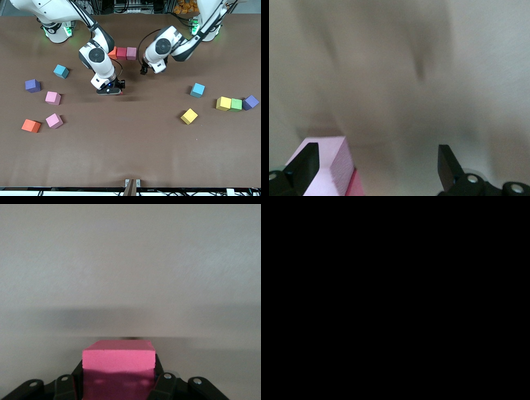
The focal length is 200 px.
Operator: Distance and direction, both horizontal and vertical, from the gripper's aim to the red block at pixel <357, 189> (centimeters)?
Robot: 4.0 centimeters to the left / 11.1 centimeters down.
Operator: What's the approach distance from the fingertips to the red block at pixel <357, 189> (centimeters)?
Robot: About 12.1 centimeters.
